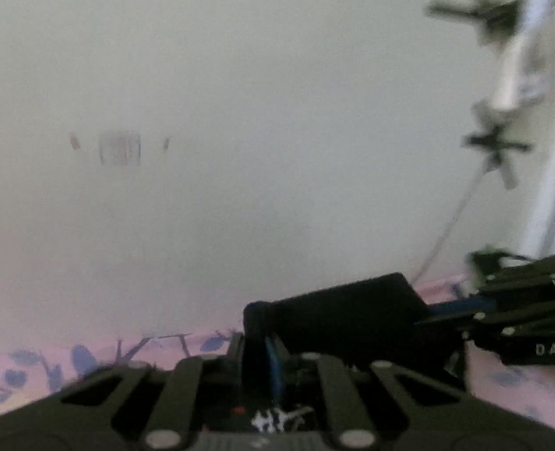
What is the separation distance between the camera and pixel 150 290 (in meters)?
0.31

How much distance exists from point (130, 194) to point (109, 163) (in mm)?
33

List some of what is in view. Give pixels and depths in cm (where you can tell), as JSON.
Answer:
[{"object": "small black garment", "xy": [344, 319]}, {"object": "pink floral bedsheet", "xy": [30, 376], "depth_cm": 22.4}, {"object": "plain white wall", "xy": [207, 137], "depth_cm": 27.5}]

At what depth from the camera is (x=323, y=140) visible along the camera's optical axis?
1.053 feet

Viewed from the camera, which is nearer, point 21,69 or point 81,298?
point 21,69

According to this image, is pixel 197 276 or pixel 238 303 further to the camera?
pixel 238 303

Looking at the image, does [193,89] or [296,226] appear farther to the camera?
[296,226]

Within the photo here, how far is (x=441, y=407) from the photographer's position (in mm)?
62

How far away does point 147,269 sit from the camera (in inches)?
11.66

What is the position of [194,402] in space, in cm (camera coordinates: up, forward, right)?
(-4.2, 6.9, -2.0)

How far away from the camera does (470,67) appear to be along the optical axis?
0.36 meters

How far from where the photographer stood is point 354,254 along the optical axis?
0.40 metres

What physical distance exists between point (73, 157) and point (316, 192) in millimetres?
236

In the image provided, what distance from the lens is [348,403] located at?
7.0 cm

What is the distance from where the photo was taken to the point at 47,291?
0.26 metres

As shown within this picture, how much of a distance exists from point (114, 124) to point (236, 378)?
0.23 meters

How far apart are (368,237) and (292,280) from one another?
0.353 ft

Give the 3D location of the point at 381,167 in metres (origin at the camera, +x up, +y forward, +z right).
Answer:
(0.068, 0.363, 0.120)
